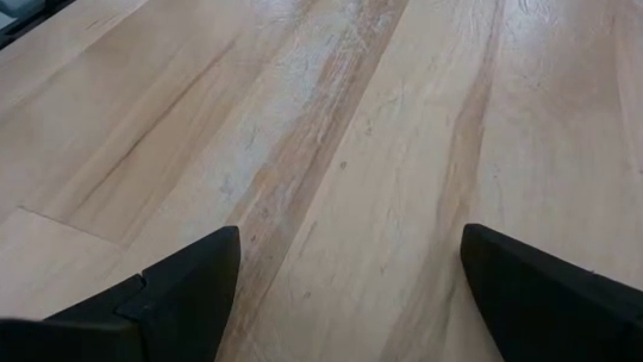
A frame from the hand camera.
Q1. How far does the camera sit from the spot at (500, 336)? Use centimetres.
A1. 9.0 cm.

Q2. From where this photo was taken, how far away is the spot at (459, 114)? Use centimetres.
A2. Roughly 14.5 cm from the viewpoint.

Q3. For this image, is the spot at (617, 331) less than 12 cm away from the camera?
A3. yes

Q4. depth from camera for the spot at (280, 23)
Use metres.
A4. The depth is 0.192 m.

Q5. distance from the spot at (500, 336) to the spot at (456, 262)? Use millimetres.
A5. Approximately 23 mm.

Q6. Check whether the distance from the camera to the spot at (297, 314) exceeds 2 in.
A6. yes

